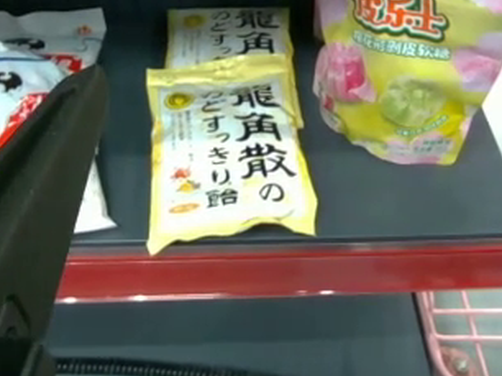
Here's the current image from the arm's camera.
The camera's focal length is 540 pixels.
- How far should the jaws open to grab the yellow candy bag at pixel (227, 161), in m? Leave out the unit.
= 0.116
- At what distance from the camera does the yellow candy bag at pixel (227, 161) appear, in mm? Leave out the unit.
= 416
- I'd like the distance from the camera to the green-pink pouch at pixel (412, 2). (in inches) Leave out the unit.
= 14.7
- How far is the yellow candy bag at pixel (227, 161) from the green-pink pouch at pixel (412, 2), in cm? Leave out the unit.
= 18.0
